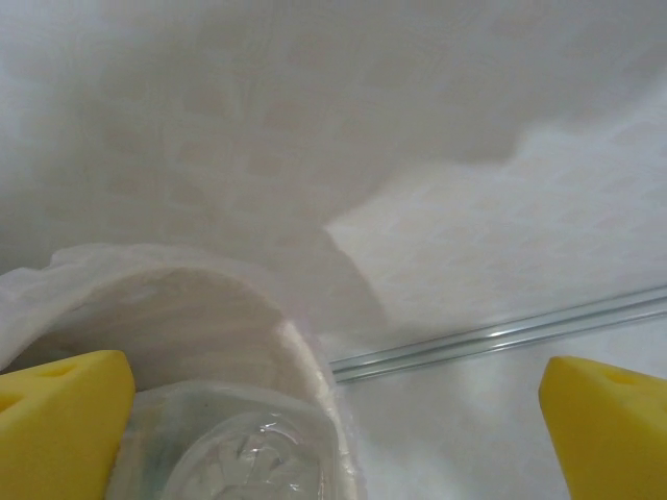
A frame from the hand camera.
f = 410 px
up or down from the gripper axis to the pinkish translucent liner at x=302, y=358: down
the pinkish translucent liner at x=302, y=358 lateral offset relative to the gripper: left: 2.3 centimetres
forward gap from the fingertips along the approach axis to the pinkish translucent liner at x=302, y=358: 13.3 centimetres
